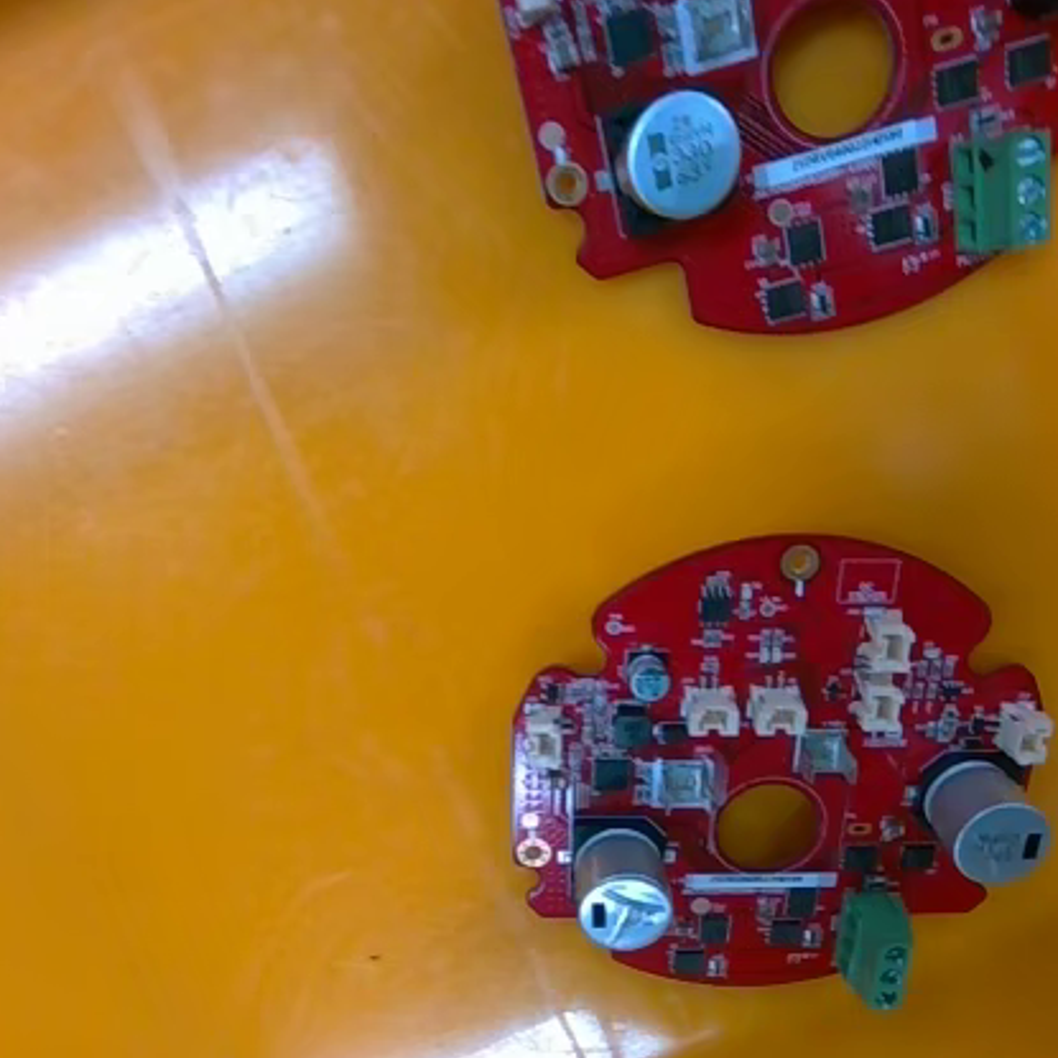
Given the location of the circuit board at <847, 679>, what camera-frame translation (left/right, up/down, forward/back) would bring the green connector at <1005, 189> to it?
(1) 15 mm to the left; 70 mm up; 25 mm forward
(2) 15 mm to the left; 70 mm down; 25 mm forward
2
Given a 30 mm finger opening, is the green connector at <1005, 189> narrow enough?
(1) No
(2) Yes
2
